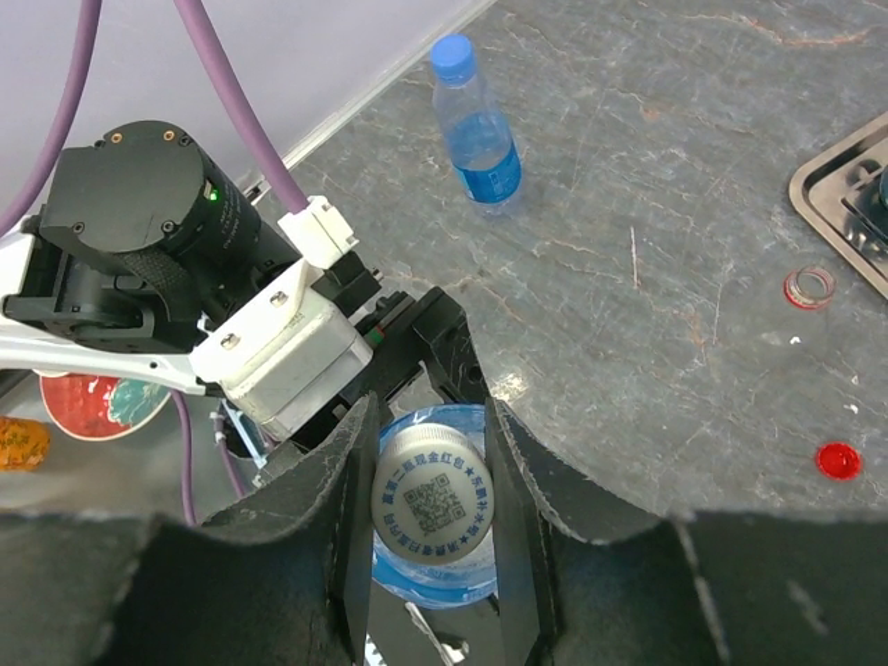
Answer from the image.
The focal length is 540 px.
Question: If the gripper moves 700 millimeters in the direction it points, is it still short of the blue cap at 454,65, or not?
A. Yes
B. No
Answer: B.

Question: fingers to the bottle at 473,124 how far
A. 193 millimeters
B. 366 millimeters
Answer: B.

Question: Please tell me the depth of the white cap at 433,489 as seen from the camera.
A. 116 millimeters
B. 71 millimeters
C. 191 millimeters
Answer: A.

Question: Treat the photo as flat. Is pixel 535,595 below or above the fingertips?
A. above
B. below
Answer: B.

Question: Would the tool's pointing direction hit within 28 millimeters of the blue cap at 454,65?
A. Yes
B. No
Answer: B.

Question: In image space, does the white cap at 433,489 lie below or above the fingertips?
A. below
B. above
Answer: A.

